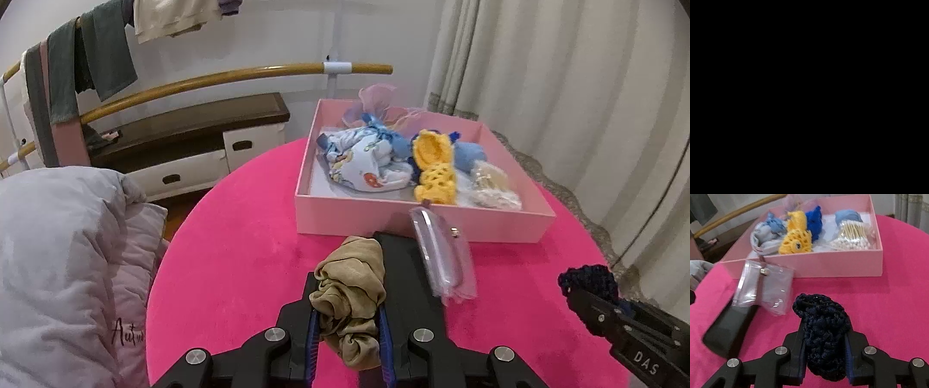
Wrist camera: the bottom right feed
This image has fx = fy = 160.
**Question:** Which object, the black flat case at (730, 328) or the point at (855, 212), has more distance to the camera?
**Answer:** The point at (855, 212)

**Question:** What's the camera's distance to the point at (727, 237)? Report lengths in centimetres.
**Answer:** About 133.0 centimetres

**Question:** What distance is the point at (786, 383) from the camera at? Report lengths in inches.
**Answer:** About 2.7 inches

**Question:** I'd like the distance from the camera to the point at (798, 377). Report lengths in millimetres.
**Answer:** About 66 millimetres

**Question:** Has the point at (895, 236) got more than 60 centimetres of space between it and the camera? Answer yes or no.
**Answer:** No

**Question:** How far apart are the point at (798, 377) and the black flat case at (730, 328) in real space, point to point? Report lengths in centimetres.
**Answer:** About 15.5 centimetres

